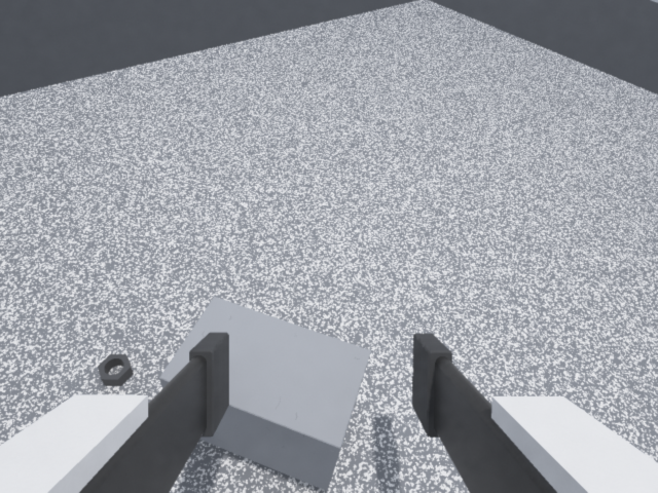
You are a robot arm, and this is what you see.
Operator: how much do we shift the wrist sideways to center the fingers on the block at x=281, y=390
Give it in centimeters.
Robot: 1.4 centimeters to the left
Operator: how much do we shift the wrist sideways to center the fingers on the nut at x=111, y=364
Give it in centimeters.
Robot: 9.9 centimeters to the left
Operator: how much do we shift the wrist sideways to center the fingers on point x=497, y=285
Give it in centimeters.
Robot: 10.7 centimeters to the right
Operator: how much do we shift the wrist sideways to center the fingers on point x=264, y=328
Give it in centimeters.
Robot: 2.3 centimeters to the left
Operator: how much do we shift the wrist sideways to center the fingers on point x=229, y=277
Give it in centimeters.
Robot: 5.3 centimeters to the left
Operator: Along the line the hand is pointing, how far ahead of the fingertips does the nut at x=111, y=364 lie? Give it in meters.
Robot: 0.055 meters
